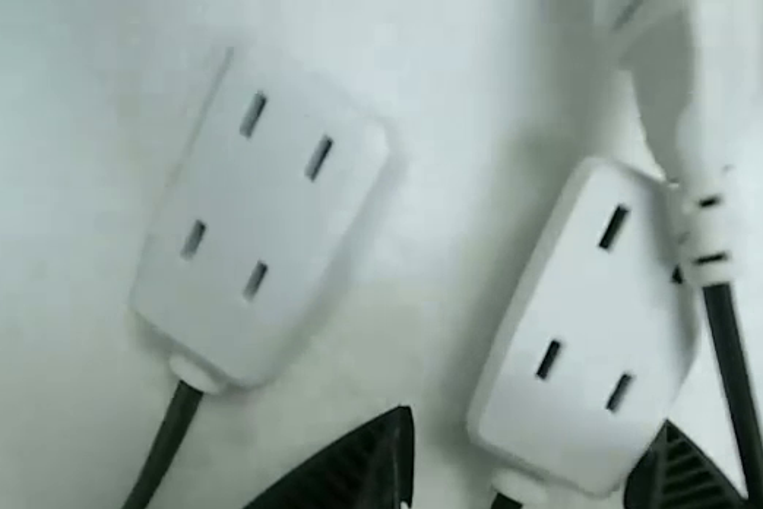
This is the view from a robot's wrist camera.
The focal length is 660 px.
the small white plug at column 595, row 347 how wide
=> Best guess: 0.030 m.
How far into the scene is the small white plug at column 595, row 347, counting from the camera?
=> I'd estimate 0.107 m.
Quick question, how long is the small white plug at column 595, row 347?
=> Roughly 0.049 m at its longest.
